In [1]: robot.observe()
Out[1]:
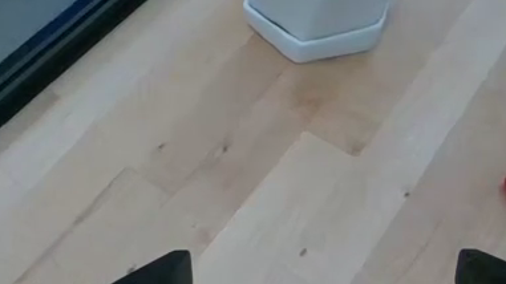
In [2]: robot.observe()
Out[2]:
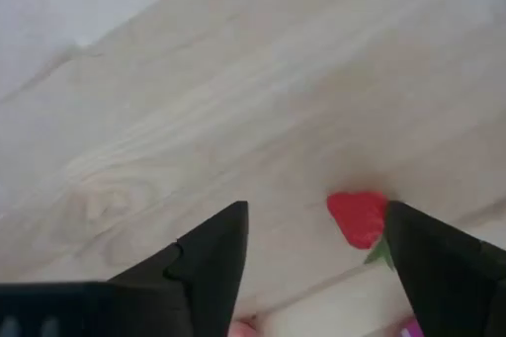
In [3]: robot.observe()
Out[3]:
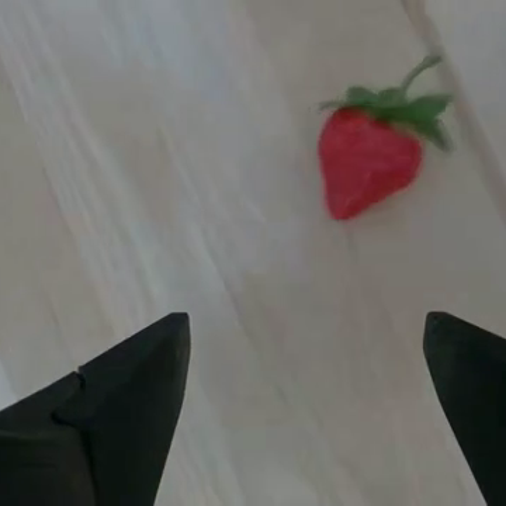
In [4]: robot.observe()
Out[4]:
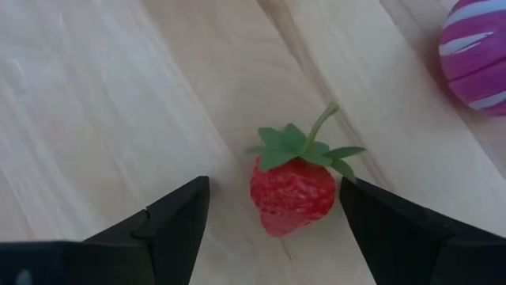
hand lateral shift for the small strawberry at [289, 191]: Right 2 millimeters.
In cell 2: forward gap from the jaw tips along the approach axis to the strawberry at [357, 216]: 61 millimeters.
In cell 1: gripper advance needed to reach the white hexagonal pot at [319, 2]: 240 millimeters.
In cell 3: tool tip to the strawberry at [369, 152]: 68 millimeters.
